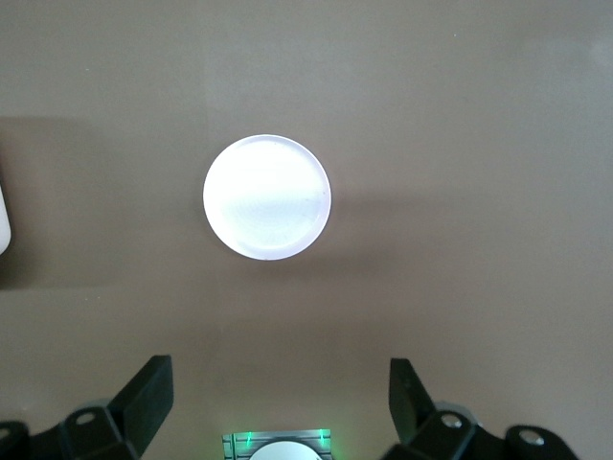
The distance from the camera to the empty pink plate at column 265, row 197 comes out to 21.8 inches.
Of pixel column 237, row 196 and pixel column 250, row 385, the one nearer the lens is pixel column 237, row 196.
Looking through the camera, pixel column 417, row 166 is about 21.7 inches away.
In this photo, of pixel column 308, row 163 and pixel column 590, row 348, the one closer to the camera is pixel column 308, row 163.
